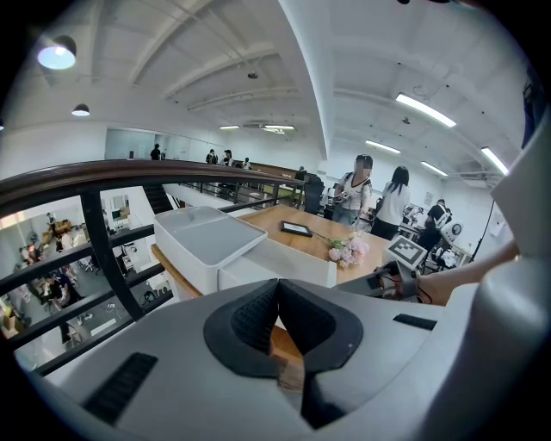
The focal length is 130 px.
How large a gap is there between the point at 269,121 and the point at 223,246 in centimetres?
622.3

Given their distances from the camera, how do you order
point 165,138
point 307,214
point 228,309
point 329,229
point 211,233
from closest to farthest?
point 228,309 < point 211,233 < point 329,229 < point 307,214 < point 165,138

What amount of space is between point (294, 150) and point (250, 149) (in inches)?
82.64

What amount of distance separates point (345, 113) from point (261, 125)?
3.39m

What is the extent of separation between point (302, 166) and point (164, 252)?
228.34 inches

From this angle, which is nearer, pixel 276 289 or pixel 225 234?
pixel 276 289

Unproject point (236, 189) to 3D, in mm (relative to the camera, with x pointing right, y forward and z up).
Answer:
(-1058, 3330, 793)

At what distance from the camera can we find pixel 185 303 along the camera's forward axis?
0.06 m

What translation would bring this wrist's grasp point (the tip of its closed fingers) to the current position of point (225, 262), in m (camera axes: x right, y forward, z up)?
(-0.098, 0.105, -0.021)

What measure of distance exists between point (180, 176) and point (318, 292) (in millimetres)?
524

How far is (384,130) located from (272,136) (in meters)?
4.51

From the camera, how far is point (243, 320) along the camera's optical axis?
2.51 inches

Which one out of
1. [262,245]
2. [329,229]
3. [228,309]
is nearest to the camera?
[228,309]

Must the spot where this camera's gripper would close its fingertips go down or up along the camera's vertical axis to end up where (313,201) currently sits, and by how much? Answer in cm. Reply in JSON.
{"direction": "up", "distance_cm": 37.9}

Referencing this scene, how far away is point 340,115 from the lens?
340.8 cm

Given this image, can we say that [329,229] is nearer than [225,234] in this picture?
No

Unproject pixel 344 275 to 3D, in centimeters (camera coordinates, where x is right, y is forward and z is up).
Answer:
(22.6, 38.2, -18.3)

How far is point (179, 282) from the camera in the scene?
0.779 ft

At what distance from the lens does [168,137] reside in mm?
3839

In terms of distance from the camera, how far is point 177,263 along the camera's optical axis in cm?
23.6

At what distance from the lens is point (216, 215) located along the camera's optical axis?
1.235 ft

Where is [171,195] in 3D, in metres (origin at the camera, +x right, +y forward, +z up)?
(-3.864, 4.031, 0.915)

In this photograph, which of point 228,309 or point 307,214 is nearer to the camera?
point 228,309

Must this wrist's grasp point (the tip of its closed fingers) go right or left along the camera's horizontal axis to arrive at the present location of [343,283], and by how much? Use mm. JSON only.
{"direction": "right", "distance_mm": 98}

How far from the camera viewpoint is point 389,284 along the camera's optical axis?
0.499ft

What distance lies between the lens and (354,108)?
2.85 m

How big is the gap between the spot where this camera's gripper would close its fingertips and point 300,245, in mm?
417
